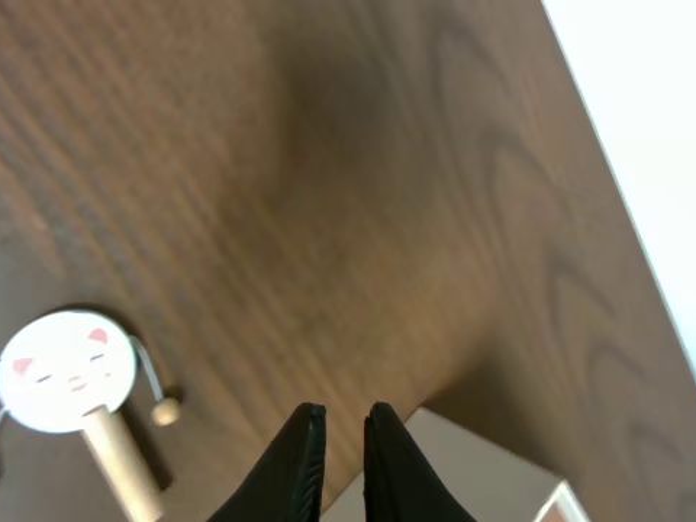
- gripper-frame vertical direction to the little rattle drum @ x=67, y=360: down
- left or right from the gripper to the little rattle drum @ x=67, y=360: left
